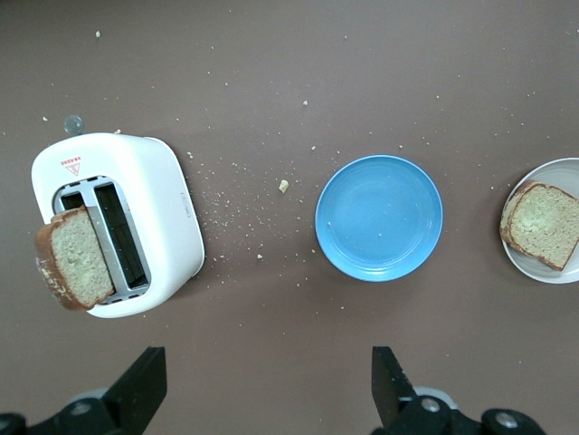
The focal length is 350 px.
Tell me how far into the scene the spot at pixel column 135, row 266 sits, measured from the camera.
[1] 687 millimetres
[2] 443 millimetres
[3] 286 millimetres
2
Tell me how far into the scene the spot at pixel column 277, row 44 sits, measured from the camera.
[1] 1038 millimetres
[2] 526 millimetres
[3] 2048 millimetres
2
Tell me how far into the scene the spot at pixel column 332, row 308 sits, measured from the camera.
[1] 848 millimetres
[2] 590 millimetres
2
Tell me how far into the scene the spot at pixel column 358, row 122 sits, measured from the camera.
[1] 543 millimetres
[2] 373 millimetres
1
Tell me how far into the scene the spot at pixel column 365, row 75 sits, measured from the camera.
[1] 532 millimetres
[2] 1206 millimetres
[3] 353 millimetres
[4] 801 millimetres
1
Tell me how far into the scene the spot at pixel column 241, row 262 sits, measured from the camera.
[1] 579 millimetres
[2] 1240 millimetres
1
